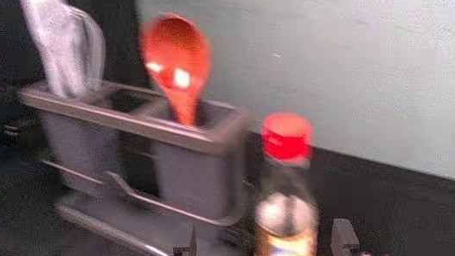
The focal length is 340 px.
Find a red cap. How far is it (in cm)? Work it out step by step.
Position in the image: (286, 131)
Edge pixels: (263, 136), (310, 136)
Size in the image = 310 - 263 = 47 px
True size ~ 3.3 cm
Distance from the camera = focal length * true size / size in the image = 340 * 3.3 / 47 = 23.9 cm
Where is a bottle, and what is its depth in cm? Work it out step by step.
Position in the image: (286, 213)
Edge pixels: (256, 205), (317, 207)
Size in the image = sqrt((317 - 256)**2 + (207 - 205)**2) = 61 px
True size ~ 4.8 cm
Distance from the camera = focal length * true size / size in the image = 340 * 4.8 / 61 = 26.8 cm
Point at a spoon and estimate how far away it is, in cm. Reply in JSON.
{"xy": [176, 53], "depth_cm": 29.0}
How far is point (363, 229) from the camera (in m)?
0.378
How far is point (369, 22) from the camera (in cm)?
69.8
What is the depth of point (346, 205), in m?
0.411
